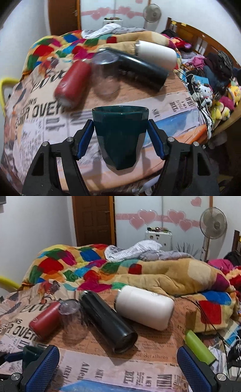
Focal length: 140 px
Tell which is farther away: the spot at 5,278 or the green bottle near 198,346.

Of the spot at 5,278 and the green bottle near 198,346, the one with the larger depth is the spot at 5,278.

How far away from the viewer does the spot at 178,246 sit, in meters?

The camera sees the spot at 178,246 at a depth of 1.98 metres.

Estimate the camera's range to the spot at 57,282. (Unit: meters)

The distance between the lens and the spot at 57,282 is 0.63 metres.

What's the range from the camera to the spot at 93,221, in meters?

Judging by eye, the spot at 93,221 is 2.52 metres from the camera.

